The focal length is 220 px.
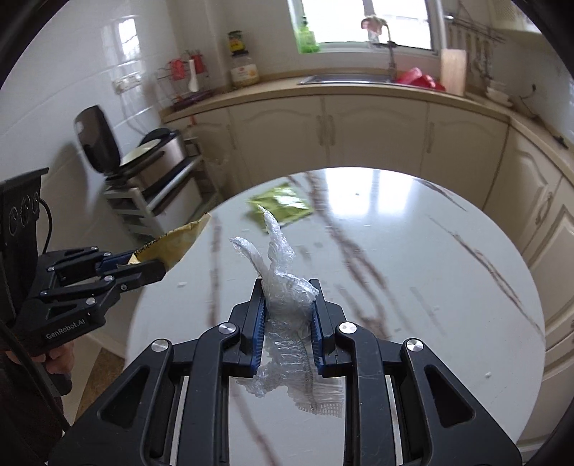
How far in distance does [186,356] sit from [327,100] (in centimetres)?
87.9

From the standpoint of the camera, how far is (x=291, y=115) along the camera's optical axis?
0.817 metres

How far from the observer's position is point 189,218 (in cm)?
95.9

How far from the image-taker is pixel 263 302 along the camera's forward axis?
3.80 inches

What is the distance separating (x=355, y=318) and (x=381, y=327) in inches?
1.11

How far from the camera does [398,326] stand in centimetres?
18.0

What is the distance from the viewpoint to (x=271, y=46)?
99.4 cm

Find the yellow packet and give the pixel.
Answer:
[176,239]

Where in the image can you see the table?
(430, 287)

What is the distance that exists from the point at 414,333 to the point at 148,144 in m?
0.984

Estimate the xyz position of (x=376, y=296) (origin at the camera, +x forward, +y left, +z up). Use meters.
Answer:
(0.209, -0.095, -0.068)

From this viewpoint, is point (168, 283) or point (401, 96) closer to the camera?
point (168, 283)

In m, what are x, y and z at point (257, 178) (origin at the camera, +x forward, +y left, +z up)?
(1.102, 0.141, 0.268)

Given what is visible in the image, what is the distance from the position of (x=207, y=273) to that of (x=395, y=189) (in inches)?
12.22

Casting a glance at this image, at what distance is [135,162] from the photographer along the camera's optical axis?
631 millimetres

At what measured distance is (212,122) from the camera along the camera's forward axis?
919 mm

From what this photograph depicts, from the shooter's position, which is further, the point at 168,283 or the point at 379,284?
the point at 168,283

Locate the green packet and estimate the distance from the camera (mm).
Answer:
(281,206), 322 mm

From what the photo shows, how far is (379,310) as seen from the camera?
7.77 inches
